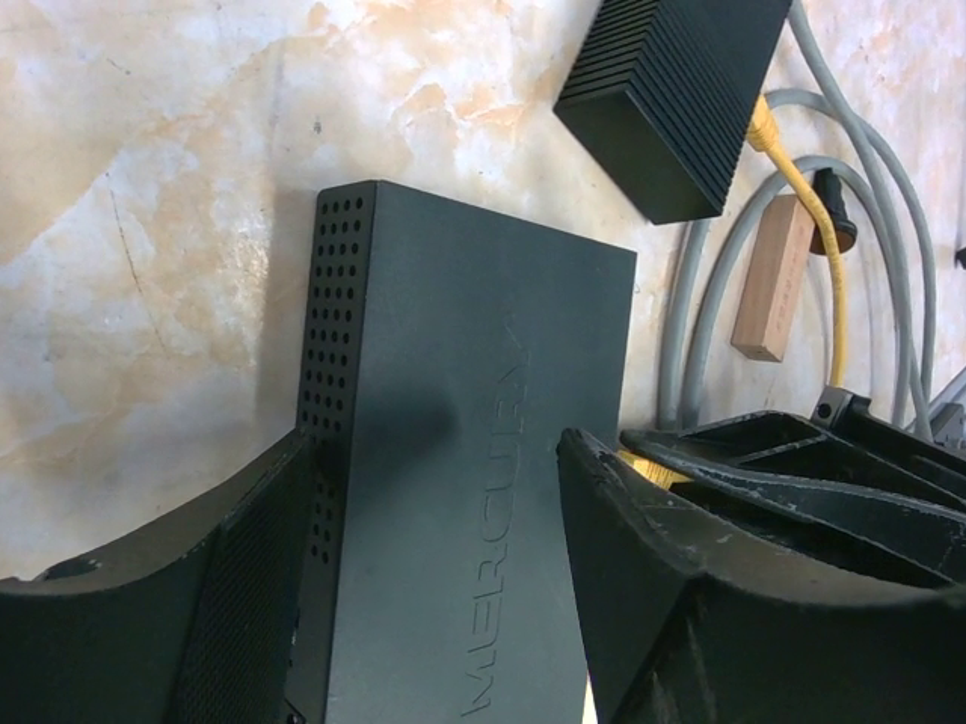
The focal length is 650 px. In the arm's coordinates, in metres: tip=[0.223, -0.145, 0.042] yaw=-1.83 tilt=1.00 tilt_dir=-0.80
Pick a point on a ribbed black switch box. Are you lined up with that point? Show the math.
Ribbed black switch box: pixel (661, 89)
Spot straight below the gripper: (421, 442)
Gap right in the picture ≈ 0.089 m
Gap up in the picture ≈ 0.100 m
Picture right, in the arm's axes = (cos(yaw), sin(yaw)) = (cos(-1.83), sin(-1.83)) = (-0.256, -0.967)
Picture up, in the arm's axes = (-sin(yaw), cos(yaw)) = (0.967, -0.256)
Move = gap right × picture right + gap up × picture up = 0.089 × (-0.256, -0.967) + 0.100 × (0.967, -0.256) = (0.074, -0.112) m
Goal = tip + move = (0.223, -0.145) + (0.074, -0.112) = (0.297, -0.257) m
Distance to move = √(0.074² + (-0.112)²) = 0.134 m
Lined up (within 0.02 m)? 0.134 ≥ 0.02, so no
